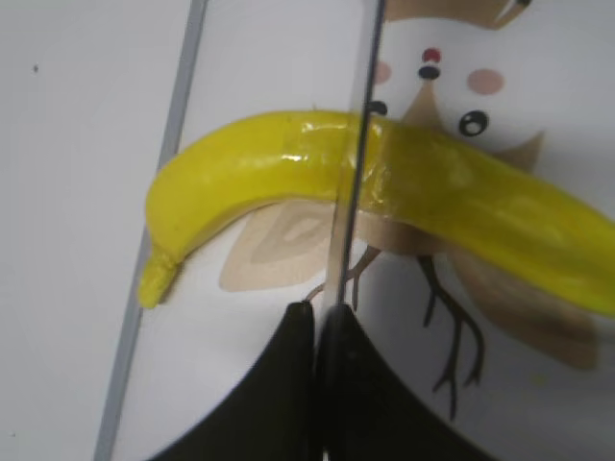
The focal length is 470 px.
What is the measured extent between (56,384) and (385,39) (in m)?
0.196

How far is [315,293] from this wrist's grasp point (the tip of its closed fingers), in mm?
59

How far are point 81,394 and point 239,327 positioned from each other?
76 mm

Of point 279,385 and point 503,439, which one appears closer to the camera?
point 279,385

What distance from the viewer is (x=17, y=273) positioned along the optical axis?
0.697ft

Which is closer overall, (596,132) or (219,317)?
(596,132)

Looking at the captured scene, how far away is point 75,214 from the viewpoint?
0.683ft

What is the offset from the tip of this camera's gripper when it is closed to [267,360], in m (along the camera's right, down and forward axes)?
(-0.010, -0.005, -0.030)

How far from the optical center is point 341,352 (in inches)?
3.64

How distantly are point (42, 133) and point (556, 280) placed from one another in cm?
21.5

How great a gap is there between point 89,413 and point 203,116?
0.132 m

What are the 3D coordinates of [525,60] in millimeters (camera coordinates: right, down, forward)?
(76, -55, 169)

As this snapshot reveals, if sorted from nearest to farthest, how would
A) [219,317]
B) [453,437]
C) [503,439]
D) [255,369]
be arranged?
1. [453,437]
2. [255,369]
3. [503,439]
4. [219,317]

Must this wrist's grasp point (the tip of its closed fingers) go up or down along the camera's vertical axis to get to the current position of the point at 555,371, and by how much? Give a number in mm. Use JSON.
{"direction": "down", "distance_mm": 19}

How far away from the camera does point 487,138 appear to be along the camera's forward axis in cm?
16.9

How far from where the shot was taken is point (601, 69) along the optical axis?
16.4 cm

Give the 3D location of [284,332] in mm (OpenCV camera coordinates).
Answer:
(-5, 25, 101)

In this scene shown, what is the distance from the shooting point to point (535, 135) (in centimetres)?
16.6

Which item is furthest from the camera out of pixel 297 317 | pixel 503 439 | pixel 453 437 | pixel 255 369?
pixel 503 439

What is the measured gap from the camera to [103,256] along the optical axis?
0.669 feet

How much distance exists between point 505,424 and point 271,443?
126 mm

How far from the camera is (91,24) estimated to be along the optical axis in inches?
8.39

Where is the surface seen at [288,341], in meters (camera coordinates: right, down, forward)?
(-0.004, 0.026, 0.097)

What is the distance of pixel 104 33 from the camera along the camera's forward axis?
0.691 ft

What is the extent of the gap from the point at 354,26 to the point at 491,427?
15.3 centimetres

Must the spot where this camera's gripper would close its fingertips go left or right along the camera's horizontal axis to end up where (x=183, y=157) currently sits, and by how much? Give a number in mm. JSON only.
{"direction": "left", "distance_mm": 46}

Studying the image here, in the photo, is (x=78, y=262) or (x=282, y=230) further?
(x=78, y=262)
